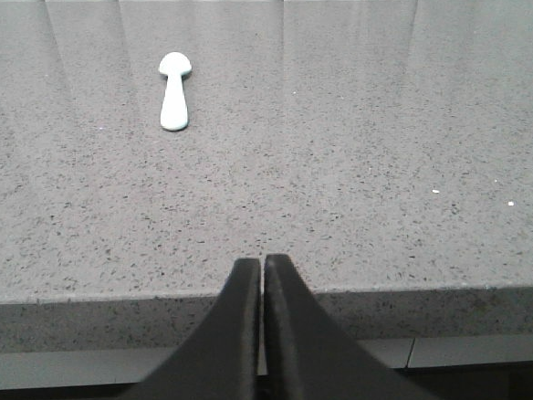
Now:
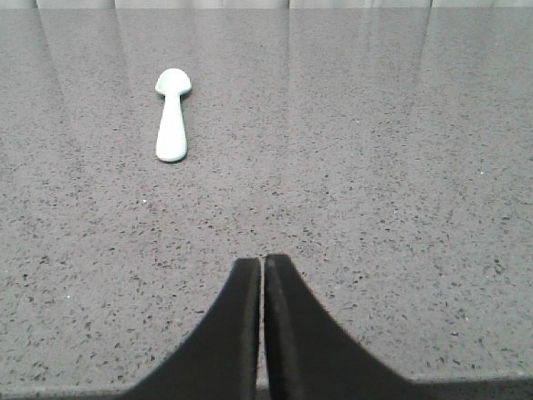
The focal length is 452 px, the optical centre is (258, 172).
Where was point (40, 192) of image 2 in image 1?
[60, 154]
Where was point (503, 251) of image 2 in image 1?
[460, 198]
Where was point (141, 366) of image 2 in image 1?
[153, 279]
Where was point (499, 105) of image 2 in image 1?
[471, 84]
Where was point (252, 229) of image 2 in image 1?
[245, 182]
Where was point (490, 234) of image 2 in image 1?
[450, 185]
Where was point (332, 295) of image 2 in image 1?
[312, 230]
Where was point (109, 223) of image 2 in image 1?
[121, 177]
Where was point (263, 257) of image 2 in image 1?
[254, 202]
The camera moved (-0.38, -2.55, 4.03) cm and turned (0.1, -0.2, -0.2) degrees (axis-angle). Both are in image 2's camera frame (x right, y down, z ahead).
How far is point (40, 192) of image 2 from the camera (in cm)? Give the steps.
Same point in image 1: (60, 154)
Lens distortion: small
Without the rotation = (60, 154) rotated by (-0.1, 0.2, 0.2) degrees = (62, 154)
Parallax in y = 154 - 192 = -38 px
Pixels from centre = 154 - 172 = -18 px
Depth = (focal length * move down - pixels from centre * move ahead) / parallax = (452 * (-2.55) - (-18) * 4.03) / (-38) = (-1152.6 - (-72.54)) / (-38) = -1080.06 / (-38) = 28.4 cm
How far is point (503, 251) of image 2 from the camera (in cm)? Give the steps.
Same point in image 1: (460, 198)
Lens distortion: small
Without the rotation = (460, 198) rotated by (-0.1, 0.2, 0.2) degrees = (462, 200)
Parallax in y = 200 - 251 = -51 px
Pixels from centre = 200 - 172 = 28 px
Depth = (focal length * move down - pixels from centre * move ahead) / parallax = (452 * (-2.55) - 28 * 4.03) / (-51) = (-1152.6 - 112.84) / (-51) = -1265.44 / (-51) = 24.8 cm
